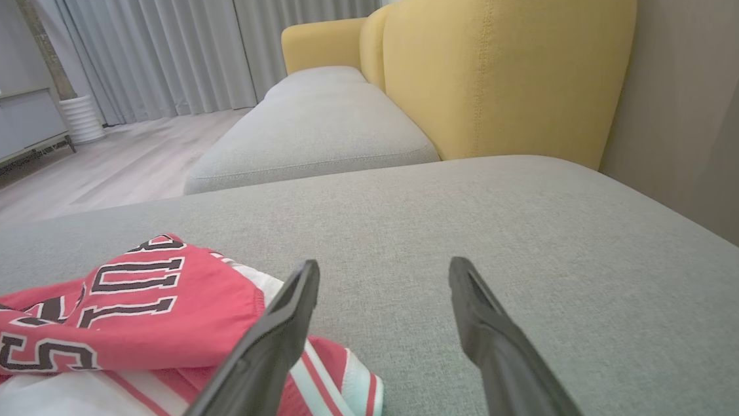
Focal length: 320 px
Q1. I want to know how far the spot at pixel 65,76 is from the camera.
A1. Its depth is about 2.873 m.

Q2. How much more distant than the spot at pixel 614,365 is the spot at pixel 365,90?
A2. About 1.188 m further away.

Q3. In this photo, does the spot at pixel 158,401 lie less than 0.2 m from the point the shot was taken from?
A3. Yes.

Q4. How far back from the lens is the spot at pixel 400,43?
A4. About 1.178 m.

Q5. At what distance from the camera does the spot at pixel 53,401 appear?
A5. Somewhere near 0.141 m.

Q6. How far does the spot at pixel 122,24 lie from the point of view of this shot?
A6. 3.251 m, roughly.

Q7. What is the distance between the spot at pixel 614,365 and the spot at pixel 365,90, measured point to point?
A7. It's about 1.325 m.

